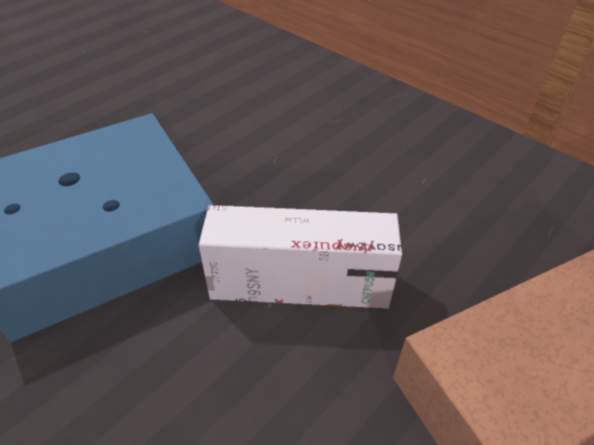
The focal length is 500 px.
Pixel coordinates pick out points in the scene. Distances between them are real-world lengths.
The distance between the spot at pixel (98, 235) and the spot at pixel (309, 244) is 4.7 in.
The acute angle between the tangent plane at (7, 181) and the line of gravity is 90 degrees.
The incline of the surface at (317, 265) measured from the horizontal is 90 degrees.
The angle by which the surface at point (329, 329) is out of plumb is 90 degrees.
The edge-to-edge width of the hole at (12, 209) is 0.4 in.
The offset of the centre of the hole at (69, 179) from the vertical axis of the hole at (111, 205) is 1.6 in.
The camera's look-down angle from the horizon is 47 degrees.
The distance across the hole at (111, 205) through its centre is 0.4 in.
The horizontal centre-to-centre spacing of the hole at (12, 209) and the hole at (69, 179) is 1.4 in.
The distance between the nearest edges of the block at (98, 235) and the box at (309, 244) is 0.2 in.
